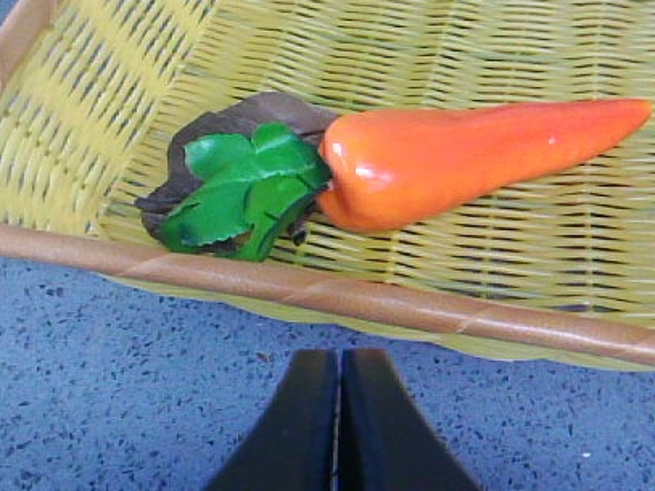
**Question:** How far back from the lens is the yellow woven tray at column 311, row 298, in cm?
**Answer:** 20.6 cm

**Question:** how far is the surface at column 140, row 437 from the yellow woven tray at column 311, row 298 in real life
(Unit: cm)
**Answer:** 9.8 cm

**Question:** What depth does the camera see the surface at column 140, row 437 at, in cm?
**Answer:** 26.8 cm

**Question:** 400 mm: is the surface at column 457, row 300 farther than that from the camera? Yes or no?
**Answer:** no

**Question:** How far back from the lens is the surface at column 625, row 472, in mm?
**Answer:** 255 mm

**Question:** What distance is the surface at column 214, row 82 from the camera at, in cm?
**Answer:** 34.3 cm

